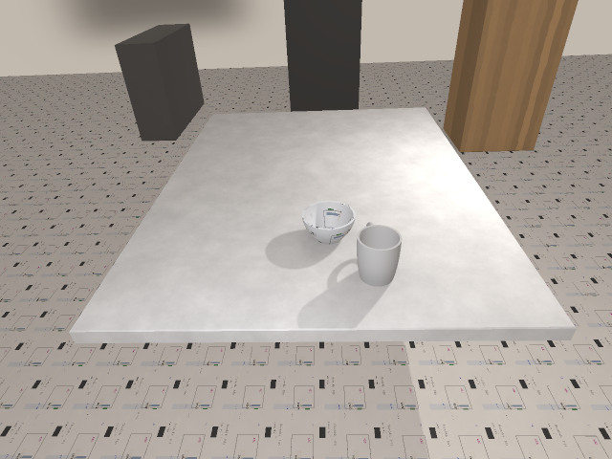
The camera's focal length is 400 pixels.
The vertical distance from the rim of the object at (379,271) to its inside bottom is 78 millimetres.
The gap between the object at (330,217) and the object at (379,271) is 29 millimetres.
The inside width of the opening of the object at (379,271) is 65 millimetres.
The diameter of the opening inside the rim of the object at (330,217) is 93 millimetres.
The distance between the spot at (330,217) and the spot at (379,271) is 203 millimetres.
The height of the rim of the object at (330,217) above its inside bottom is 46 millimetres.
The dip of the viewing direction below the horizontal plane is 35°.
